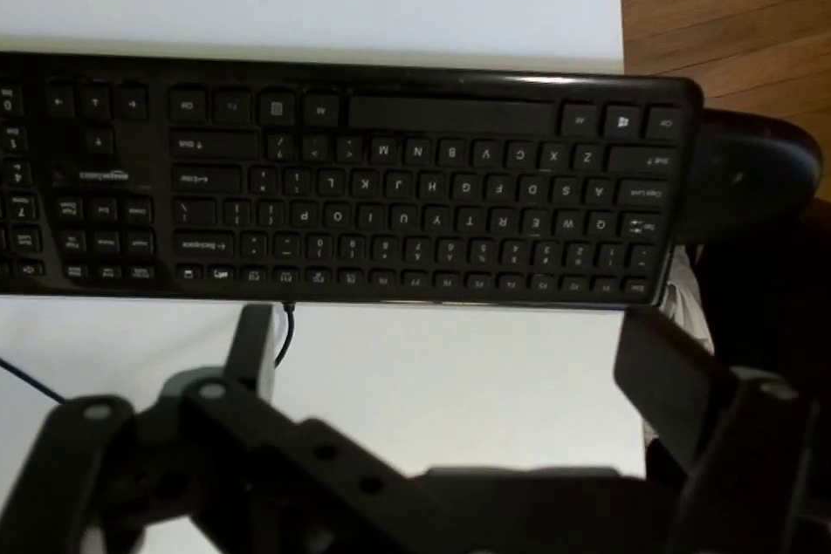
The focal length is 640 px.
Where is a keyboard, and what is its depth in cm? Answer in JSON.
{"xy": [93, 174], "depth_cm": 35.5}
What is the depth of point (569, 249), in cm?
37.1
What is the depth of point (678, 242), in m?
0.479
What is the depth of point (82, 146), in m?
0.350
